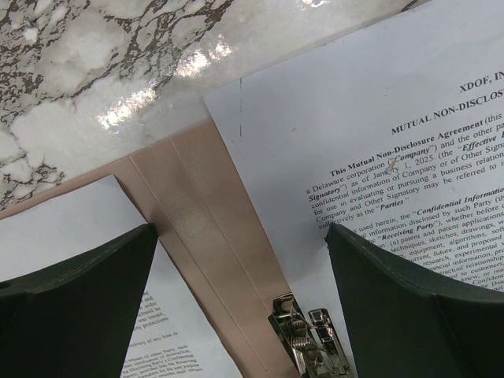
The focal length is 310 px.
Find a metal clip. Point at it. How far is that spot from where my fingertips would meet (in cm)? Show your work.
Where the fingertips would meet: at (240, 231), depth ≈ 14.9 cm
Metal clip: at (323, 360), depth ≈ 19.1 cm
Ahead = object depth - fingertip depth = 19.1 - 14.9 = 4.2 cm
Right of the fingertips ≈ 5.0 cm
Down from the fingertips ≈ 8.6 cm
Total distance = sqrt(ahead^2 + right^2 + down^2) = sqrt(4.2^2 + 5.0^2 + 8.6^2) = 10.8 cm
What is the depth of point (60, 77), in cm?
12.2
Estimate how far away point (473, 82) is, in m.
0.119
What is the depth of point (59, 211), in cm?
15.0
